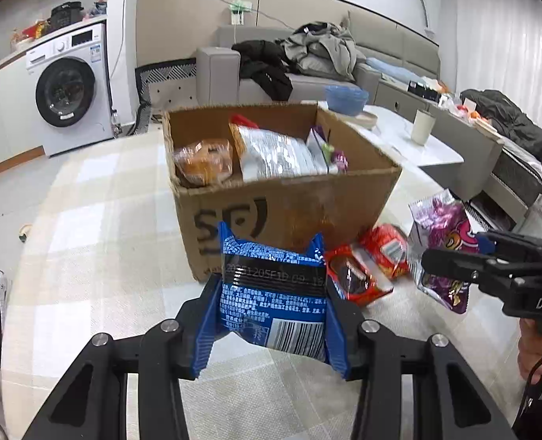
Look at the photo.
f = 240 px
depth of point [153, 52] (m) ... 1.90
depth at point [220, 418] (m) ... 0.16
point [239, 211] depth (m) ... 0.22
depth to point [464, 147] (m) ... 1.26
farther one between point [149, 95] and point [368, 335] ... point [149, 95]
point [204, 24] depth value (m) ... 1.90
